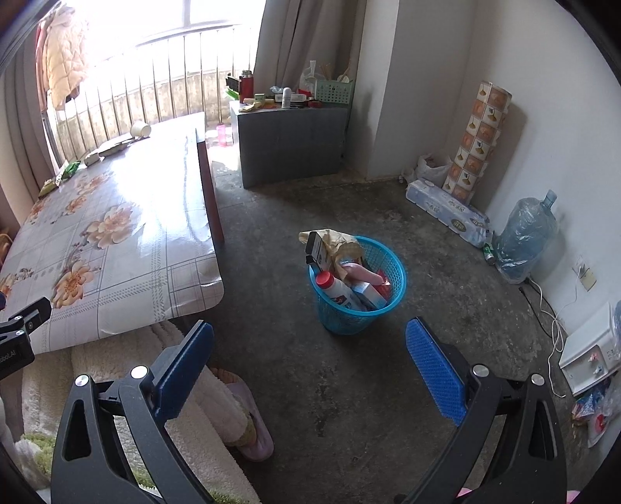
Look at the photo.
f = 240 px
At what distance from the camera does the surface at (463, 243) appear? Answer: 102.7 centimetres.
Which is nearer to us in this shot, the surface at (246, 378) or the surface at (444, 191)? Answer: The surface at (246, 378).
Give the depth of the surface at (339, 213) relative to the camera. Answer: 109.2 centimetres.
Which is closest to the camera between the surface at (444, 338) and the surface at (157, 104)? Answer: The surface at (444, 338).
Tell me how far into the scene the surface at (360, 55) sits, measured from the camera. Answer: 95.4 centimetres.
